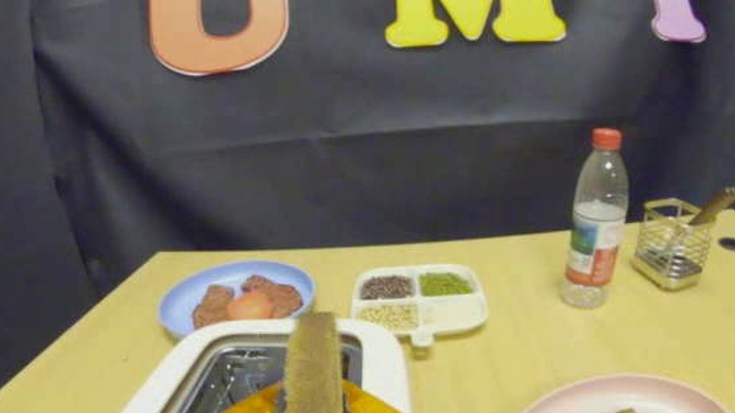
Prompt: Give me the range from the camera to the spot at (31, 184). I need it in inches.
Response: I'd say 24.8in.

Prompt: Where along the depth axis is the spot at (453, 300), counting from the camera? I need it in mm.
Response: About 498mm.

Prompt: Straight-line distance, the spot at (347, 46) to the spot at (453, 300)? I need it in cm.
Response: Approximately 53.1cm.

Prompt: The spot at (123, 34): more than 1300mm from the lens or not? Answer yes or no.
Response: No

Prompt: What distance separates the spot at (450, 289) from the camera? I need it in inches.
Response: Somewhere near 20.8in.

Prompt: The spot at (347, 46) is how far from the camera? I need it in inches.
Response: Approximately 28.4in.

